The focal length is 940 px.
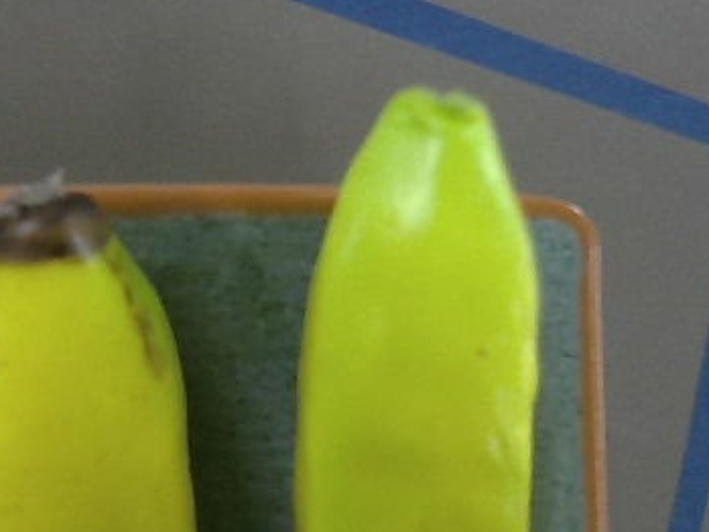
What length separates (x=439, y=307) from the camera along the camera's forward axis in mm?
120

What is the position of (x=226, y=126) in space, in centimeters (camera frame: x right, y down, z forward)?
(-2.7, -3.0, 20.3)

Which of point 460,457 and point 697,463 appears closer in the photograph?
point 460,457

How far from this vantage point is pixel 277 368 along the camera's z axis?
153 mm

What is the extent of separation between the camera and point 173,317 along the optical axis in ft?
0.48

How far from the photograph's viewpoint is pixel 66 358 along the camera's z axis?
0.398 ft

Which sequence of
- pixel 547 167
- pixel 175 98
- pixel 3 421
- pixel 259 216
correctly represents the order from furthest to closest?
pixel 547 167, pixel 175 98, pixel 259 216, pixel 3 421

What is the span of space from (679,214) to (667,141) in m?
0.02

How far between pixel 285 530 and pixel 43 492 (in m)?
0.05

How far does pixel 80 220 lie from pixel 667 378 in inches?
6.51

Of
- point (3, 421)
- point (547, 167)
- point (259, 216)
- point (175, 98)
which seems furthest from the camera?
point (547, 167)

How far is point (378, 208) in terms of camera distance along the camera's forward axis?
0.400 ft

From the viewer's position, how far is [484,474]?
0.12m

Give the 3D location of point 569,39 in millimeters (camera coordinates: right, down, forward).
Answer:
(52, -54, 228)

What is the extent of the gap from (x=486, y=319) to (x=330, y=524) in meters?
0.04

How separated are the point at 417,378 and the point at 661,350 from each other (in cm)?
13.5

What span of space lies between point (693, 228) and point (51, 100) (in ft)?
0.51

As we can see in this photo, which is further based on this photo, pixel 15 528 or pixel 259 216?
pixel 259 216

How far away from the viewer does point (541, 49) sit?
22.6cm

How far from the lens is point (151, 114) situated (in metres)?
0.20

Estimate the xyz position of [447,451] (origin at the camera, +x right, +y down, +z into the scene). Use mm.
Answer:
(12, 24, 123)

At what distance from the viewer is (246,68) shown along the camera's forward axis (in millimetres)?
205
